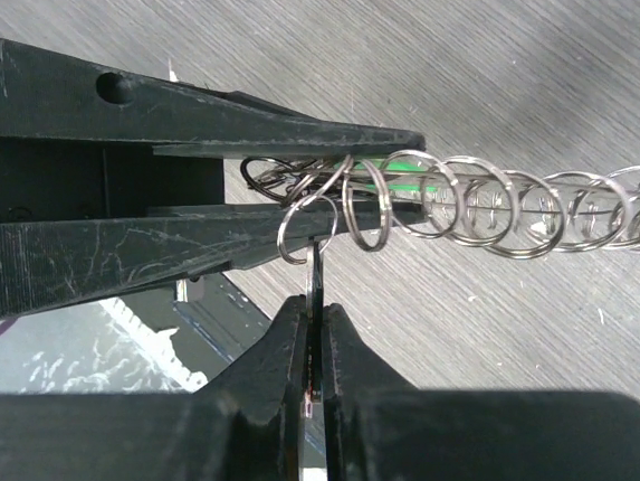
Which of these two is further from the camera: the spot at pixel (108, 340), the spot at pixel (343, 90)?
spot at pixel (108, 340)
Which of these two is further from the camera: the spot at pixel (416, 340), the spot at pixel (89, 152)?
spot at pixel (416, 340)
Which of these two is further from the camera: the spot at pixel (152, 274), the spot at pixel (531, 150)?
spot at pixel (531, 150)
